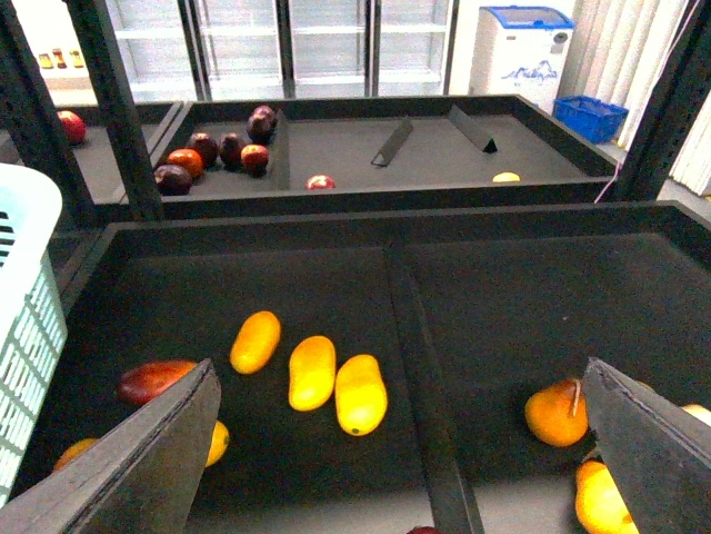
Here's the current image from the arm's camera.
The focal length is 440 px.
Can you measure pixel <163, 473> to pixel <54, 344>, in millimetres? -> 377 millimetres
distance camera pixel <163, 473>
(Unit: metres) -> 0.080 metres
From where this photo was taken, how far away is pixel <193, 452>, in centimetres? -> 9.0 centimetres
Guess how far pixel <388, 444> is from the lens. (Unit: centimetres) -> 54.8 centimetres
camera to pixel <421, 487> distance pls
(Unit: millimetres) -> 506 millimetres
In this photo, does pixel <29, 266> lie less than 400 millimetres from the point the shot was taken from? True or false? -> true
